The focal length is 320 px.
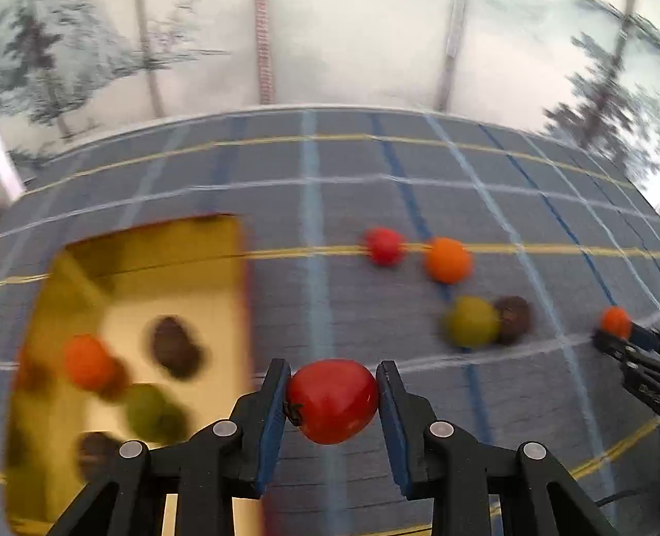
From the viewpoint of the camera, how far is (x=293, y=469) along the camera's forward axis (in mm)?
157

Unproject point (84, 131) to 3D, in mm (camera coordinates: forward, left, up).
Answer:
(935, 1015, 587)

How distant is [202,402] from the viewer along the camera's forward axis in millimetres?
182

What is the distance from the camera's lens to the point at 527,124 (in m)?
0.748

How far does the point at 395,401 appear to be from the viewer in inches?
3.30

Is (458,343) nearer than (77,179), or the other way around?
(458,343)

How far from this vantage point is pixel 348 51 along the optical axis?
0.692m

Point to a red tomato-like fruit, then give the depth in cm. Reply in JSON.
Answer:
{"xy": [333, 402], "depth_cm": 9.4}

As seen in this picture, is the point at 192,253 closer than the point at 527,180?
Yes

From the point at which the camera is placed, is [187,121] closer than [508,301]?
No

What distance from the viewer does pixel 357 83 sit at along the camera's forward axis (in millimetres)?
762

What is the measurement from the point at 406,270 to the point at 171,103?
1.071 m

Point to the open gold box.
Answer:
(72, 479)

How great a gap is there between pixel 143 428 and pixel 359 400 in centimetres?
13.2

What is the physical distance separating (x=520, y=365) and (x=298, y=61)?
32.90 inches

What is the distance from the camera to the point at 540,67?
23.85 inches

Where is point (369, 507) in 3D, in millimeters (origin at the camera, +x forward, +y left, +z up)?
(142, -23, -136)

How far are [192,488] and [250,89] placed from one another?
37.28 inches

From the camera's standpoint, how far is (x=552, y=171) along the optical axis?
0.416 meters
